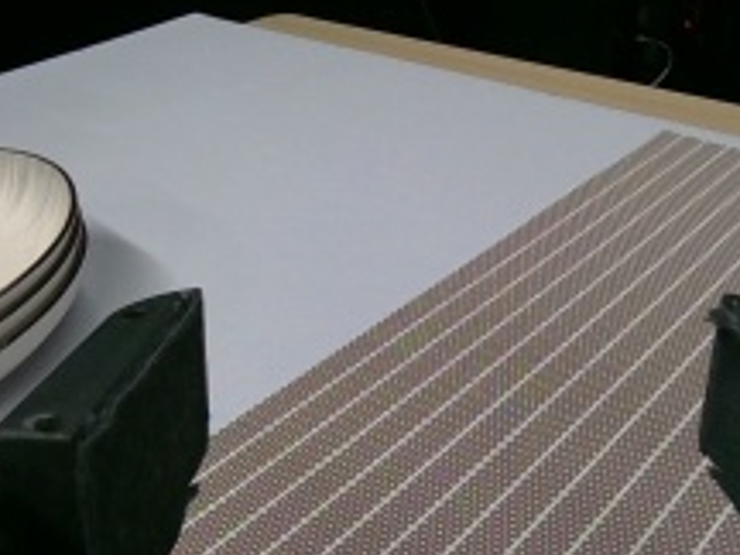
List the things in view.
A stack of white bowls with dark rims, a striped woven placemat, a white tabletop surface with a wooden edge behind it, and two dark gripper fingers.
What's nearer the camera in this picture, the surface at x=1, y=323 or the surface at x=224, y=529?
the surface at x=224, y=529
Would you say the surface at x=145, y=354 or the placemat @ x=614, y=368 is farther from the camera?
the placemat @ x=614, y=368
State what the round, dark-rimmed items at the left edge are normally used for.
Holding or serving food
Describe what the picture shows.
Two dark gripper fingers frame a view of a white surface with a striped placemat on the right and stacked dark-rimmed white bowls at the left edge, against a dark background.
